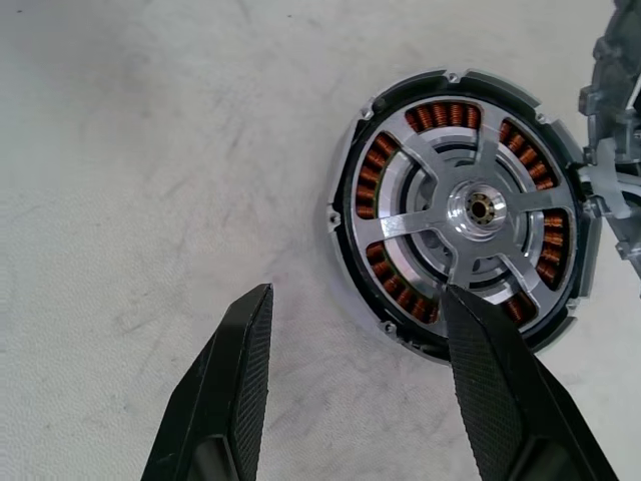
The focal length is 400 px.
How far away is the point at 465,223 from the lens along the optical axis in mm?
122

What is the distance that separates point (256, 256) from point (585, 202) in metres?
0.11

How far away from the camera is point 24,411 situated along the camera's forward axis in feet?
0.37

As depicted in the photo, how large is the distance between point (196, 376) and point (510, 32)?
190 millimetres

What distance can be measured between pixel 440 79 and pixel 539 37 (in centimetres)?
8.8

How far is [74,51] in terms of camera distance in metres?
0.13

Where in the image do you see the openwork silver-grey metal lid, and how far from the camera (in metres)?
[613, 139], 0.117 metres

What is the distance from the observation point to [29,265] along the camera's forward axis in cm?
11.8

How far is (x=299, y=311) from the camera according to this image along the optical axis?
0.13 metres

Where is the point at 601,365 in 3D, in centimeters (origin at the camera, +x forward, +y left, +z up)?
(15.4, -11.2, -5.1)

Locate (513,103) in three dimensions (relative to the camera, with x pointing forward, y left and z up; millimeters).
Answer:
(135, -68, 45)

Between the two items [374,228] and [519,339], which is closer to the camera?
[519,339]

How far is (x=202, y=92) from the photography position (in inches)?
5.40

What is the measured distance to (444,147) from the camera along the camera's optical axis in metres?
0.13

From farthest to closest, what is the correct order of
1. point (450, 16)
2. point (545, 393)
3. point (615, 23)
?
point (450, 16) > point (615, 23) > point (545, 393)

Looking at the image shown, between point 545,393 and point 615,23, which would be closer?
point 545,393

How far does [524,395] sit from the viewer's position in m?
0.06

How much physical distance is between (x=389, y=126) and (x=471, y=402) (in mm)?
82

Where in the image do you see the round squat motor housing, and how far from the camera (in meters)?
(347, 215), 0.116 meters
